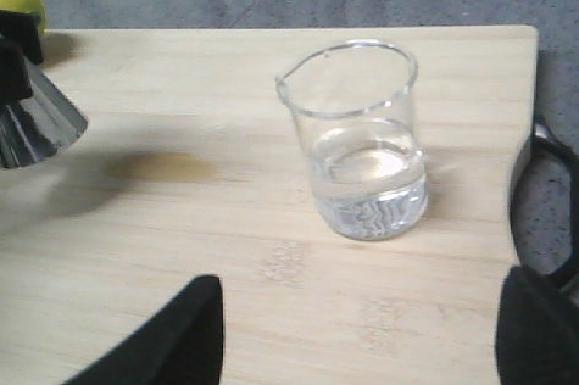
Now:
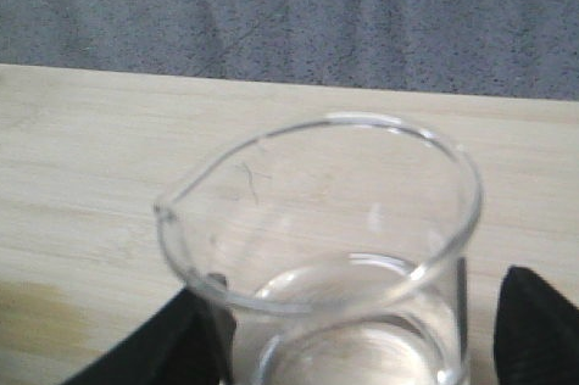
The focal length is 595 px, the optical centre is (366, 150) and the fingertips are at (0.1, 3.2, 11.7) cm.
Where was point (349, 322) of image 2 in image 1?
[363, 146]
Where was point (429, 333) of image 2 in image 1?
[400, 147]
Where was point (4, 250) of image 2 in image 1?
[147, 138]
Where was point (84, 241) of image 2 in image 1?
[195, 130]
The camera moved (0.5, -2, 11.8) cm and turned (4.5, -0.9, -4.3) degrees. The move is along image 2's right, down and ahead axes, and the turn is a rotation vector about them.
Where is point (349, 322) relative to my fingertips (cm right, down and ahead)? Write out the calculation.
Same point in image 1: (363, 146)
Lens distortion: small
Without the rotation = (363, 146) rotated by (-4.5, 0.9, 4.3) degrees = (371, 193)
Parallax in y = 193 - 322 = -129 px
Pixels from centre = 193 - 150 = 43 px
Depth = (focal length * move down - pixels from centre * move ahead) / parallax = (595 * (-2) - 43 * 11.8) / (-129) = (-1190 - 507.4) / (-129) = -1697.4 / (-129) = 13.2 cm
Right of the camera = (x - centre x) * depth / focal length = (349 - 366) * 13.2 / 595 = -0.4 cm
Down from the camera = (y - centre y) * depth / focal length = (322 - 150) * 13.2 / 595 = 3.8 cm
Offset = (right, down, depth) - fingertips = (-0.4, 3.8, 13.2) - (0.1, 3.2, 11.7) = (-0.5, 0.6, 1.5) cm
Would closing now pinch that exact spot? maybe
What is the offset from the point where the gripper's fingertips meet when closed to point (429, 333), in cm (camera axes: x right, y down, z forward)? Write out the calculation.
Same point in image 1: (400, 147)
Lens distortion: small
Without the rotation = (400, 147) rotated by (-4.5, 0.9, 4.3) degrees = (408, 197)
Parallax in y = 197 - 333 = -136 px
Pixels from centre = 197 - 150 = 47 px
Depth = (focal length * move down - pixels from centre * move ahead) / parallax = (595 * (-2) - 47 * 11.8) / (-136) = (-1190 - 554.6) / (-136) = -1744.6 / (-136) = 12.8 cm
Right of the camera = (x - centre x) * depth / focal length = (429 - 366) * 12.8 / 595 = 1.4 cm
Down from the camera = (y - centre y) * depth / focal length = (333 - 150) * 12.8 / 595 = 3.9 cm
Offset = (right, down, depth) - fingertips = (1.4, 3.9, 12.8) - (0.1, 3.2, 11.7) = (1.3, 0.7, 1.1) cm
Would closing now pinch that exact spot? maybe
